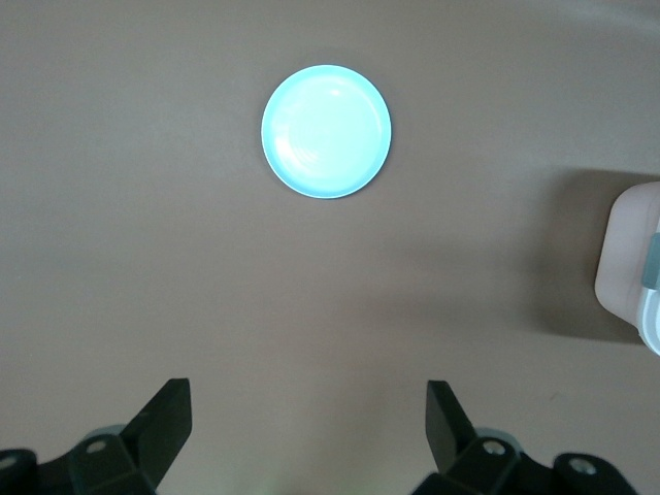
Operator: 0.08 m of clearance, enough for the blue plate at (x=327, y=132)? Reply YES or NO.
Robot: NO
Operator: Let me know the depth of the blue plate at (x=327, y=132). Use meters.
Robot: 0.586
